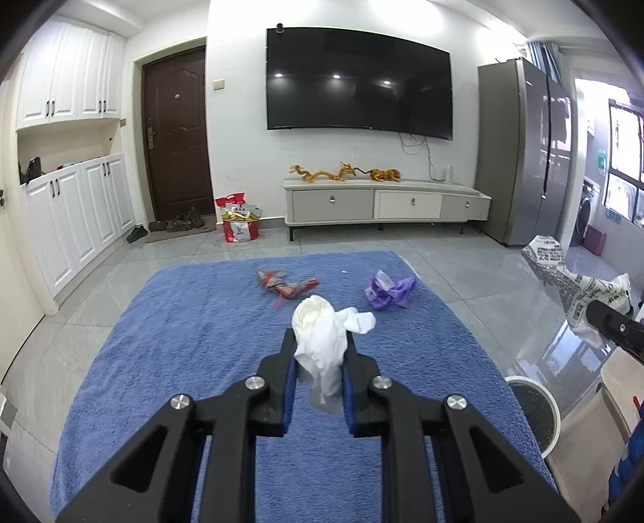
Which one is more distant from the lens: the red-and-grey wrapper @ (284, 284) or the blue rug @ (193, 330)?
The red-and-grey wrapper
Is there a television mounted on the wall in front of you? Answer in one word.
Yes
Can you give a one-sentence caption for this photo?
A gripper holds a crumpled white tissue above a blue surface strewn with crumpled items in a living room.
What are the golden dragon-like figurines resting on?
The low cabinet against the wall
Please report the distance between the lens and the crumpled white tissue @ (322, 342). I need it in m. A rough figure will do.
0.1 metres
